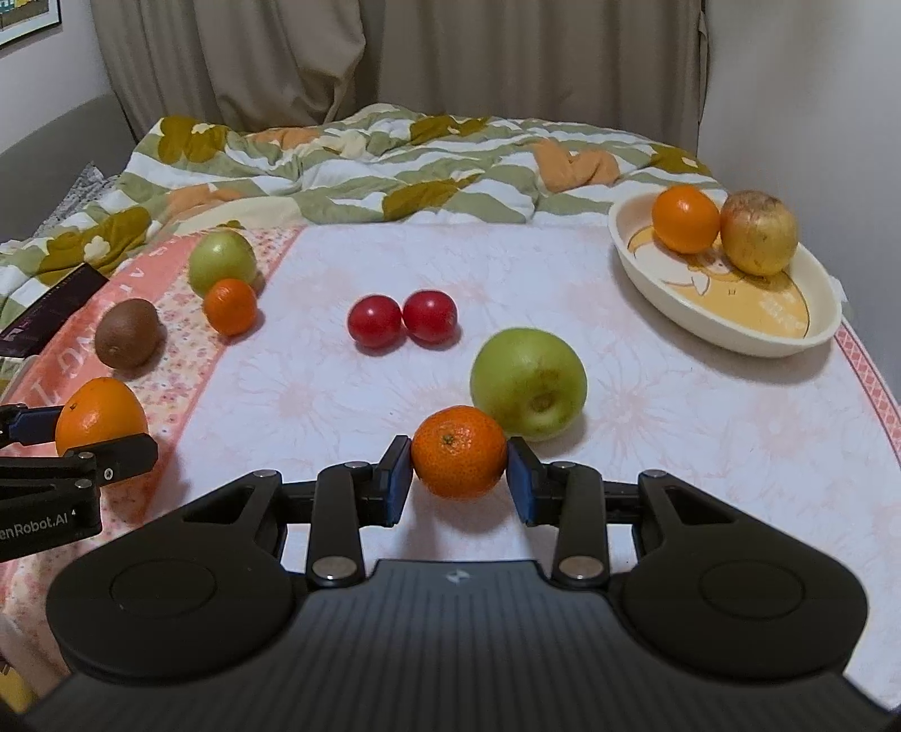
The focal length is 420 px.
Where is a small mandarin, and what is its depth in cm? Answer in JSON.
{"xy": [459, 451], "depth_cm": 12.7}
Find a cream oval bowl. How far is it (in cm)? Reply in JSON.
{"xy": [732, 327], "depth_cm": 19.5}
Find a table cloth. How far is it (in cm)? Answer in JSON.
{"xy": [676, 451], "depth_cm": 18.5}
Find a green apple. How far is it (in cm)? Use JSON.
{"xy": [530, 383], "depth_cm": 16.9}
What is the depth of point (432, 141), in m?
0.998
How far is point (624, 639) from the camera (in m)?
0.040
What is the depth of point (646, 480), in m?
0.089
